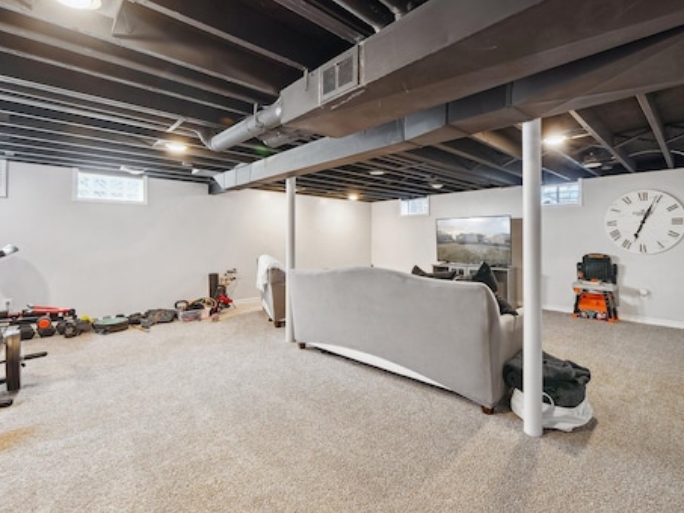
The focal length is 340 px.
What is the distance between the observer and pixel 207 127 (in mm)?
3397

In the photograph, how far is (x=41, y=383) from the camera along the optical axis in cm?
333

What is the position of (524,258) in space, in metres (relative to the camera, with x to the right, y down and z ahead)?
(1.22, 0.01, 2.17)

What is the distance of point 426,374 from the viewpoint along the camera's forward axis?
286 cm

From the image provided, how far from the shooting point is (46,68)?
2.38m

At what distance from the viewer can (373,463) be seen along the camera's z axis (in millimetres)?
2000

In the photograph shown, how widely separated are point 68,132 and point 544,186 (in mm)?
6505

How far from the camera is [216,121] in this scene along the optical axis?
3115 millimetres

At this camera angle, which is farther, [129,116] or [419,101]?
[129,116]

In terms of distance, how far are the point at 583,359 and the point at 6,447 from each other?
15.3 feet

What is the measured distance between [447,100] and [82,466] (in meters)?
2.87

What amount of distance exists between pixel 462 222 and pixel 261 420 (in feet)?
17.6

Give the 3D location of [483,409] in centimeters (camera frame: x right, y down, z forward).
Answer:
(106, 111, 249)

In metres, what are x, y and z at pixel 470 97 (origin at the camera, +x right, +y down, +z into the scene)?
(0.83, -1.02, 2.08)

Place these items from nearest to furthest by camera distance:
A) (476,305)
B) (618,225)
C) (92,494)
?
1. (92,494)
2. (476,305)
3. (618,225)

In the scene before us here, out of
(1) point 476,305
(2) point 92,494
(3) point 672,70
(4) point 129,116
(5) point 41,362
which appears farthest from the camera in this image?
(5) point 41,362

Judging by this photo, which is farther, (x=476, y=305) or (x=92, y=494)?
(x=476, y=305)

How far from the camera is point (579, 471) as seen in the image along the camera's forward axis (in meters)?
1.82

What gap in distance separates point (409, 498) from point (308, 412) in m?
1.04

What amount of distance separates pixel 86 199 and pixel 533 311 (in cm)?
613

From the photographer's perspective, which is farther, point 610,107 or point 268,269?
point 268,269

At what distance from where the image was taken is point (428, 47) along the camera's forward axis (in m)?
1.32

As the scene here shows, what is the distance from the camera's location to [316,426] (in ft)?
7.92
